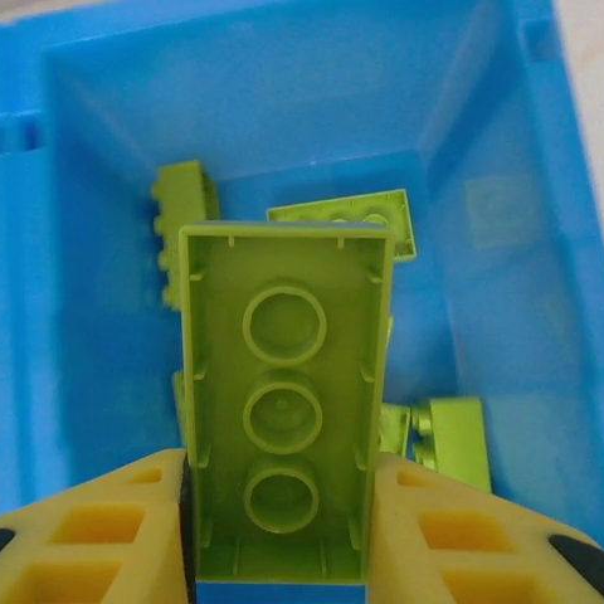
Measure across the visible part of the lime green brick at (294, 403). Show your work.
Real size ~ 3.3 cm
Edge pixels: (184, 402), (382, 404)
Apparent size = sqrt((382 - 184)**2 + (404 - 402)**2) = 198 px
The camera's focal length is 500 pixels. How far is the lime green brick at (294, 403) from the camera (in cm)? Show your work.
Depth = focal length * real size / apparent size = 500 * 3.3 / 198 = 8.3 cm
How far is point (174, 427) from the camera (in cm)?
21.0
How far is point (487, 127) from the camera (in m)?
0.16
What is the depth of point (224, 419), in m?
0.09
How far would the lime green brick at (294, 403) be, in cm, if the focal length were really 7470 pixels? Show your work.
Depth = focal length * real size / apparent size = 7470 * 3.3 / 198 = 124.5 cm
